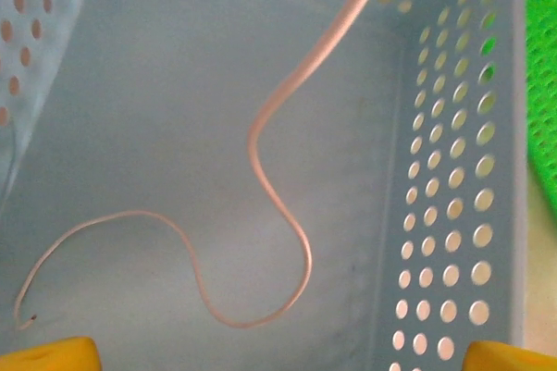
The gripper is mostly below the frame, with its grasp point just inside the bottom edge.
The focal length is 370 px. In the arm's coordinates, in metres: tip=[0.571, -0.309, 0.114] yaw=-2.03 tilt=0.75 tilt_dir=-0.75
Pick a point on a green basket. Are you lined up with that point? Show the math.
Green basket: pixel (552, 20)
Spot straight below the gripper: (233, 340)
Error right in the image ≈ 0.156 m
Error up in the image ≈ 0.167 m
Image right, in the arm's axes = (cos(yaw), sin(yaw)) = (cos(-2.03), sin(-2.03)) = (-0.443, -0.896)
Image up, in the arm's axes = (-sin(yaw), cos(yaw)) = (0.896, -0.443)
Move = error right × image right + error up × image up = 0.156 × (-0.443, -0.896) + 0.167 × (0.896, -0.443) = (0.081, -0.214) m
Target = tip + move = (0.571, -0.309) + (0.081, -0.214) = (0.652, -0.523) m
Length of the move = √(0.081² + (-0.214)²) = 0.229 m
Lined up (within 0.02 m)? 0.229 ≥ 0.02, so no
